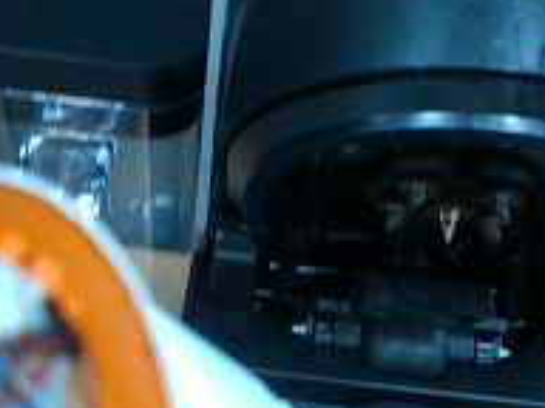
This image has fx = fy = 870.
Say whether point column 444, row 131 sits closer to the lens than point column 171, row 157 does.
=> Yes.
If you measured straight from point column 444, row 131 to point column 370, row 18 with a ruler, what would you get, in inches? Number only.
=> 1.0
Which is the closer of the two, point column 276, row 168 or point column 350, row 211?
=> point column 276, row 168
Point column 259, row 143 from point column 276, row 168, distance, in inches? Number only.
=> 0.3
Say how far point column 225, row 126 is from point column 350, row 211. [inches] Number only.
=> 2.3
